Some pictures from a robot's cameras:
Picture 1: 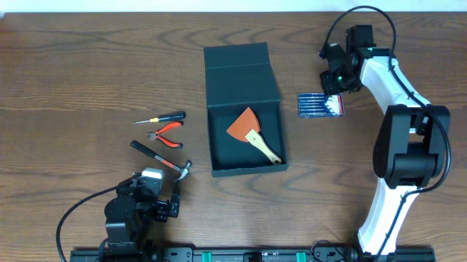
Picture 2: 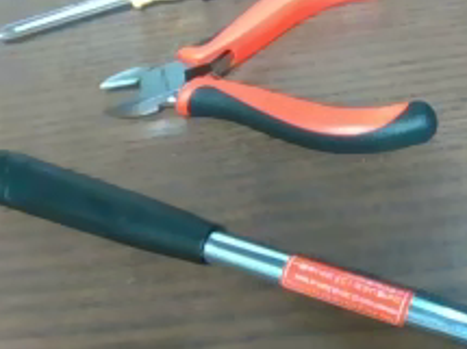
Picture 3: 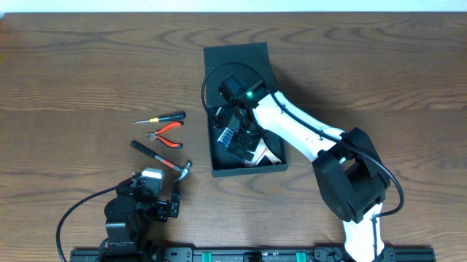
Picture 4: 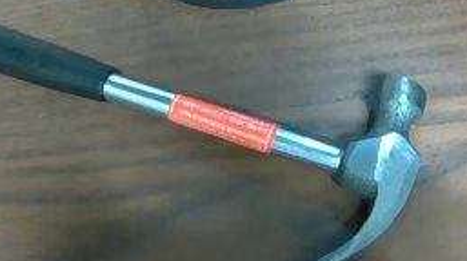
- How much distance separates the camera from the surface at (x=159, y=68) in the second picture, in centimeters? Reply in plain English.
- Around 24.2 cm.
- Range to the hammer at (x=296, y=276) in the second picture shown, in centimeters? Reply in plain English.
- The depth is 18.8 cm.
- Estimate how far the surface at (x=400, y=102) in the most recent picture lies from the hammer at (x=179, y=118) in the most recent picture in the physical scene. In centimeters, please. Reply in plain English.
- It comes to 7.0 cm.
